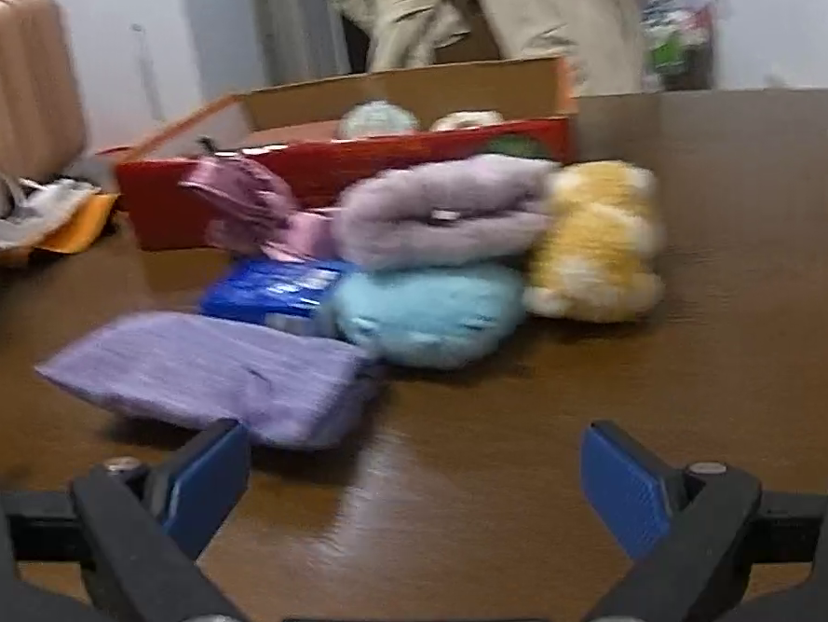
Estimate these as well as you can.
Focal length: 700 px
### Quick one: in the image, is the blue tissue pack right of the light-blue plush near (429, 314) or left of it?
left

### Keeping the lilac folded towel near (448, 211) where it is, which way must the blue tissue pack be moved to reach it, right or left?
right

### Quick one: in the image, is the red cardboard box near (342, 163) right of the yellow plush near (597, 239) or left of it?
left

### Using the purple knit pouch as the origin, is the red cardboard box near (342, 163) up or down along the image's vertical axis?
up

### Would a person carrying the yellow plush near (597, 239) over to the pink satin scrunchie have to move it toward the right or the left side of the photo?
left

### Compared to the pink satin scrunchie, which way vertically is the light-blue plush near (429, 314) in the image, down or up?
down

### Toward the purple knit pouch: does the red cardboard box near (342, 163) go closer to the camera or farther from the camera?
closer

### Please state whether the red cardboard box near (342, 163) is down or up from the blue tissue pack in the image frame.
up

